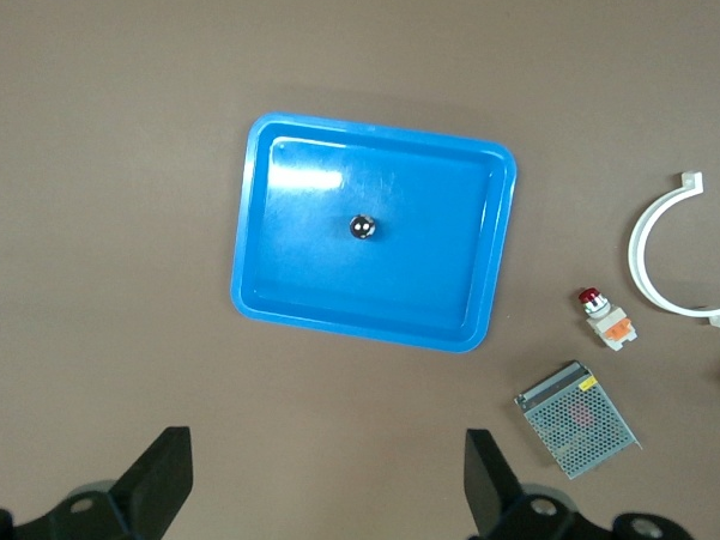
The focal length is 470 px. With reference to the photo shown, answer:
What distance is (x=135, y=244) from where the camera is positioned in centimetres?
63.3

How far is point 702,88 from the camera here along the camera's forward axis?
0.569 metres

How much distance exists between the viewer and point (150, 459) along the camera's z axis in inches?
4.91

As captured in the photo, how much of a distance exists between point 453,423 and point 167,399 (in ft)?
1.331

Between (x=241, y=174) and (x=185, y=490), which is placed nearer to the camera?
(x=185, y=490)

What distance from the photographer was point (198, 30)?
23.49 inches

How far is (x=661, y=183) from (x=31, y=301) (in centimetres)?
86.3

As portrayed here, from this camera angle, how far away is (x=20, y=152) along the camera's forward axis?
62.8 cm

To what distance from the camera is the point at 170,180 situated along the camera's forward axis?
2.035 ft

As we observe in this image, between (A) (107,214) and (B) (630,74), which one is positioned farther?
(A) (107,214)

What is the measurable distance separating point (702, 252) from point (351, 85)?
49.5cm

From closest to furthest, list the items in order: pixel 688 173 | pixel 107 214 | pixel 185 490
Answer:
pixel 185 490 → pixel 688 173 → pixel 107 214

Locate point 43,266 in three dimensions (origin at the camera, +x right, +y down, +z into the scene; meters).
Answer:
(-0.444, -0.005, 0.644)

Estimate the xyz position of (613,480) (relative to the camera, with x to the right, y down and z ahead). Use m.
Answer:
(0.349, 0.290, 0.629)

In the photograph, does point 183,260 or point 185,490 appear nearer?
point 185,490

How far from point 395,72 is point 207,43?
24.5 centimetres

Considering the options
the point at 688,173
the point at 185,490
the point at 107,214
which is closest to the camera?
the point at 185,490

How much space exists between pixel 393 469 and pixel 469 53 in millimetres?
563

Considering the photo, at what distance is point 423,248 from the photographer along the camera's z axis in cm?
61.0

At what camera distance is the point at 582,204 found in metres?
0.592

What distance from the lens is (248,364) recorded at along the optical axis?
0.642 metres

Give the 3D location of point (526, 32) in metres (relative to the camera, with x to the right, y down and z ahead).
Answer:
(0.205, -0.292, 0.574)

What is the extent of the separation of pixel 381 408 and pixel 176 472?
52.4cm
